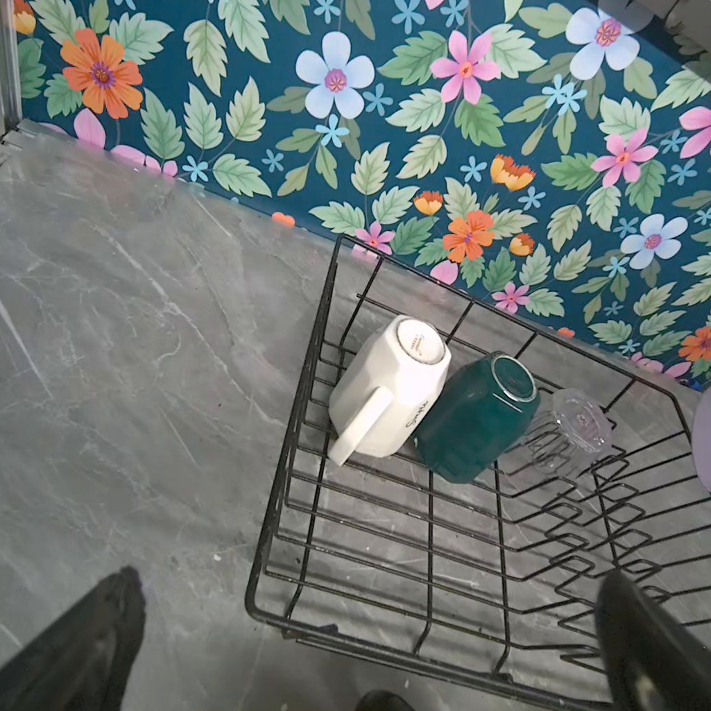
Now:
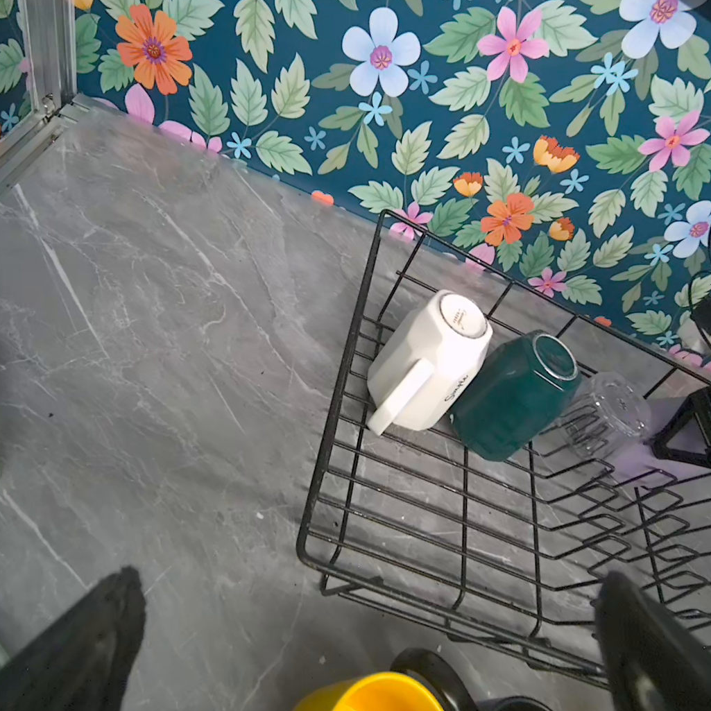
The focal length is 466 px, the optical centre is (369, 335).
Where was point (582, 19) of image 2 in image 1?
[530, 42]
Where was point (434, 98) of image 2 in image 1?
[390, 119]
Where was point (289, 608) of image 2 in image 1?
[248, 655]
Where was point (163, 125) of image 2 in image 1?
[115, 149]
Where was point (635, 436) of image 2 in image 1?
[595, 452]
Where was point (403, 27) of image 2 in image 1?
[356, 51]
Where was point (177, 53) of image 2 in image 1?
[127, 78]
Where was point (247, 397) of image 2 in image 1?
[204, 432]
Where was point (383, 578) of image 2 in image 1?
[346, 615]
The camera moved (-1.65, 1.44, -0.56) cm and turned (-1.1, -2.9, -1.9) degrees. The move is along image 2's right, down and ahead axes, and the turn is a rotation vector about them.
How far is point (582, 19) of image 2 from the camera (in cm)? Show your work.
Match in image 1: (530, 42)
Lens distortion: small, but non-square pixels can throw off triangulation
Estimated depth ≈ 50.0 cm
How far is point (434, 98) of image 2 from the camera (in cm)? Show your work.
Match in image 1: (390, 119)
Lens distortion: small, but non-square pixels can throw off triangulation
Estimated depth ≈ 56.5 cm
